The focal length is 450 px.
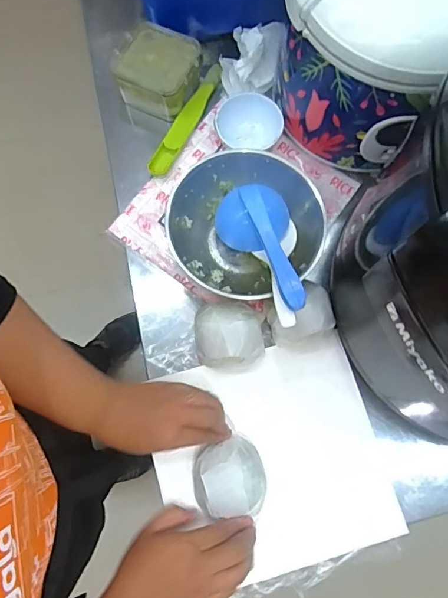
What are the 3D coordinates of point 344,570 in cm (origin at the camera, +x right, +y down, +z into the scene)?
(36.0, 80.8, 137.7)

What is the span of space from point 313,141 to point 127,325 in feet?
3.06

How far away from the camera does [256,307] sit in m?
0.60

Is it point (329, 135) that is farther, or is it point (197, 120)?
point (197, 120)

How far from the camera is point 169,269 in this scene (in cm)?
61.3

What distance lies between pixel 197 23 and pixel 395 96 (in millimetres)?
354

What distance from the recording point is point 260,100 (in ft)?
2.08

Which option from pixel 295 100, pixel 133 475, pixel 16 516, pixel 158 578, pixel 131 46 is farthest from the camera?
pixel 133 475

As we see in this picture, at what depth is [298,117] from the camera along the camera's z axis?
59.0 cm

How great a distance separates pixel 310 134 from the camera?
1.941ft

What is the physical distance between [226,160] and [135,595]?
0.49m

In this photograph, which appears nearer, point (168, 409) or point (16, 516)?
point (16, 516)

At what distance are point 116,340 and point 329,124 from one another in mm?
985

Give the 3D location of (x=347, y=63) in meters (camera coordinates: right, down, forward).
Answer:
(0.130, -0.248, 0.462)

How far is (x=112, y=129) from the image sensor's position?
2.256 ft

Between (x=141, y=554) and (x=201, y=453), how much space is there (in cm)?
11.7

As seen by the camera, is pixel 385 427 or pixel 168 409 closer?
pixel 168 409

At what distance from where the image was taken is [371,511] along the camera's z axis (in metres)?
0.55

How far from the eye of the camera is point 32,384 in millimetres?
439

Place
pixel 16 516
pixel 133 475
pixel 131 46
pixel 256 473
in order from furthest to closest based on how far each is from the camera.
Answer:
1. pixel 133 475
2. pixel 131 46
3. pixel 256 473
4. pixel 16 516

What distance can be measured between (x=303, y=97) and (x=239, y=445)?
16.97 inches

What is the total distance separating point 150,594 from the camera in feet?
1.49

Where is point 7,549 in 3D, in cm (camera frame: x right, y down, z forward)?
(-13.2, 15.2, 27.9)
